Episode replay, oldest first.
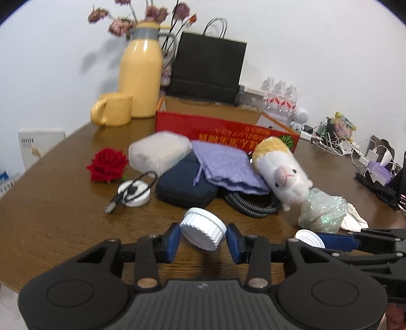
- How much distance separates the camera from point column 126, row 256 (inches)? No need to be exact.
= 4
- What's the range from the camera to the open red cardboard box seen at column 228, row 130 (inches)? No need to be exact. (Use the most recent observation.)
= 14
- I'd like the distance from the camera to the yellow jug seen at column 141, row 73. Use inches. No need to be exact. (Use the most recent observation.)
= 18
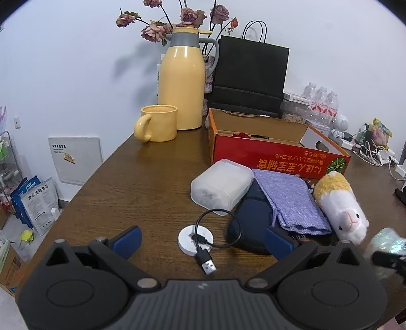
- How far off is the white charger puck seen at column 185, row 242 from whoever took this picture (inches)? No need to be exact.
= 8
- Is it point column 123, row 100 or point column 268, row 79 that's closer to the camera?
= point column 268, row 79
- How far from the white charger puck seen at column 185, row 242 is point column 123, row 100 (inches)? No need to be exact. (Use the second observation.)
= 31
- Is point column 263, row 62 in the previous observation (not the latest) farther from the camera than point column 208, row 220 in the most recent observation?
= yep
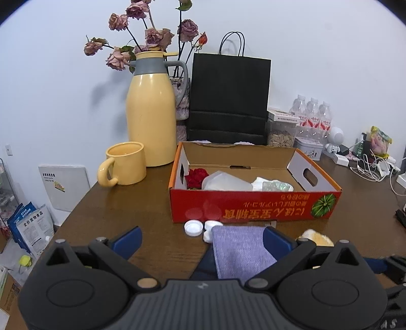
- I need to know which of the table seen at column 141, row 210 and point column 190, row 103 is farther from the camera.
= point column 190, row 103
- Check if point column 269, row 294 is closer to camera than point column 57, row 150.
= yep
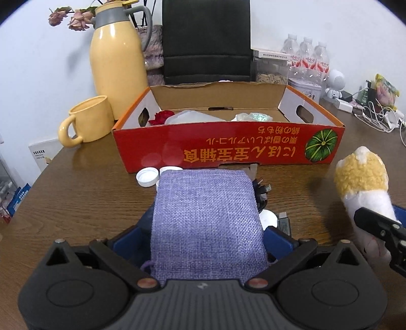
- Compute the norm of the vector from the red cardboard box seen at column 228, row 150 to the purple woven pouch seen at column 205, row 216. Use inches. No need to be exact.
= 4
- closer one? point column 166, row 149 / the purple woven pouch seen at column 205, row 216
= purple woven pouch seen at column 205, row 216
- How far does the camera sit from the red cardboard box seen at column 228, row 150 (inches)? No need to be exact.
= 9
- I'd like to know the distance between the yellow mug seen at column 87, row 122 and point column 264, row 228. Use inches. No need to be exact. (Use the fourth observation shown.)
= 14
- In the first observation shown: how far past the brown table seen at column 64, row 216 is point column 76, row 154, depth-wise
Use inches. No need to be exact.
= 5
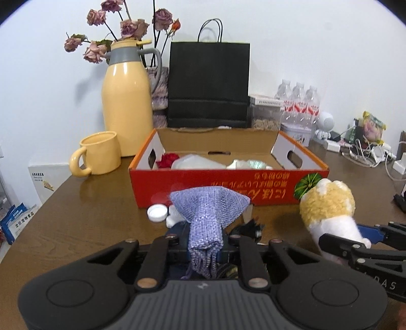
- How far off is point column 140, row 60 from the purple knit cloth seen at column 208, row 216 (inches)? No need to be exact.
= 18
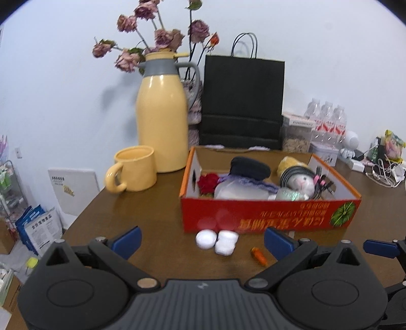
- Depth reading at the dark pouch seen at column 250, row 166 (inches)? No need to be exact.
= 12
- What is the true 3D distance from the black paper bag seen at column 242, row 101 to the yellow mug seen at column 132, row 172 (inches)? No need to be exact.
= 15
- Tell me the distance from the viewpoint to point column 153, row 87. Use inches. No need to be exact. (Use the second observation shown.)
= 28
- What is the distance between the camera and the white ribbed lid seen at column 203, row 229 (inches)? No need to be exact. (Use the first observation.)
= 5
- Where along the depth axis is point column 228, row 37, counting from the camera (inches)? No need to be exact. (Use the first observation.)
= 24
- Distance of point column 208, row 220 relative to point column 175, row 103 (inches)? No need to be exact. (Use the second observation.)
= 14
